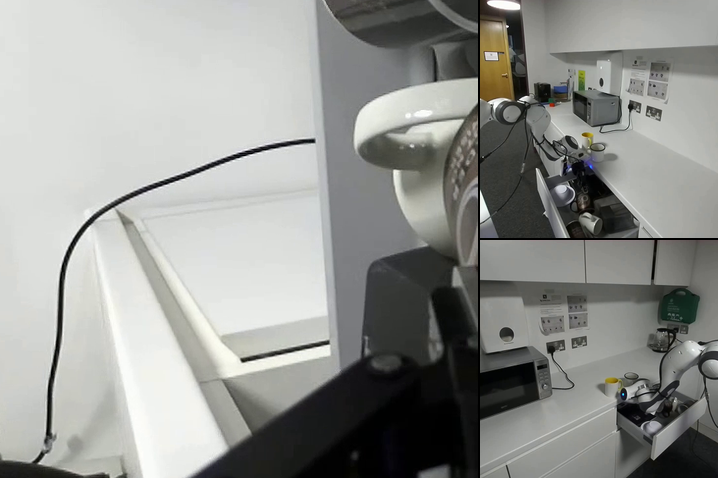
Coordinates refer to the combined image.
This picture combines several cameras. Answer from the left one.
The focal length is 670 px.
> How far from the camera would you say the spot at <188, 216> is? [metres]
It's 0.899 metres away.
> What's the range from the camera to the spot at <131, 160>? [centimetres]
100.5 centimetres, roughly.
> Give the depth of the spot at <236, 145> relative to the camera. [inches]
The depth is 40.4 inches.
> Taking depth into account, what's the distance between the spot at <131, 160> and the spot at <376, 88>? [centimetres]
Looks like 65.3 centimetres.
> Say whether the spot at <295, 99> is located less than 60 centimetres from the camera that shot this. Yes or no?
no
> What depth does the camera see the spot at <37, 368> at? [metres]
The camera is 1.031 metres from the spot at <37, 368>.
